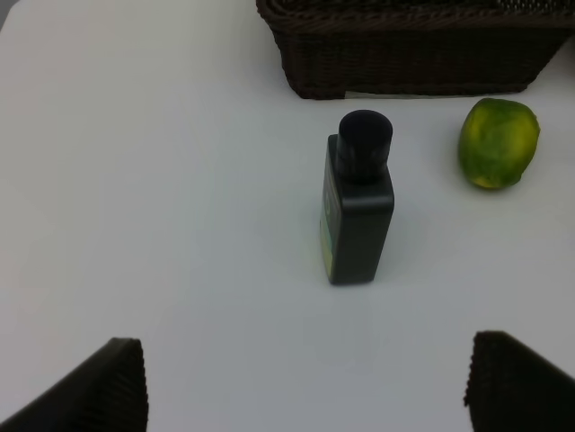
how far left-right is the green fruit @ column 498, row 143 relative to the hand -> right 0.161 metres
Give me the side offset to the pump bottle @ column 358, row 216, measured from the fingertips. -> right 0.039 metres
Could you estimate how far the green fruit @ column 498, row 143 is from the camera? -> about 0.434 metres
